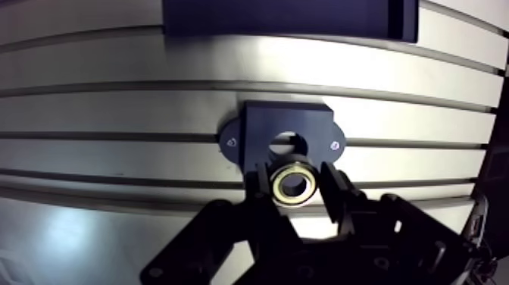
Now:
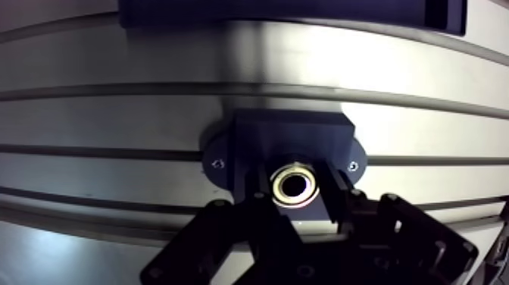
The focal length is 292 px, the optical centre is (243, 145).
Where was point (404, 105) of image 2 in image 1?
[374, 99]
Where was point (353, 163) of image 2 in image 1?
[335, 142]
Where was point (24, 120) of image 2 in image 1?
[64, 110]
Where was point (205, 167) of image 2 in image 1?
[221, 147]
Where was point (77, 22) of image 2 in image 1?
[120, 30]
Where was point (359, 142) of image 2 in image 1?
[338, 125]
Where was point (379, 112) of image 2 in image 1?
[355, 104]
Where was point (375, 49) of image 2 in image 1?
[350, 56]
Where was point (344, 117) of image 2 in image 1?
[327, 107]
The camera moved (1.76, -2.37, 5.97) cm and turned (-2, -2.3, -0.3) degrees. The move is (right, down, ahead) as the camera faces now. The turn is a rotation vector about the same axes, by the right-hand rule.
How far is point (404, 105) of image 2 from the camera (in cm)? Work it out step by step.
Match in image 1: (374, 99)
Lens distortion: too large to triangulate
Depth by eye: about 19.3 cm
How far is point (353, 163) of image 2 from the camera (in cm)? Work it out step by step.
Match in image 1: (335, 142)
Lens distortion: too large to triangulate
Depth by eye: about 20.2 cm
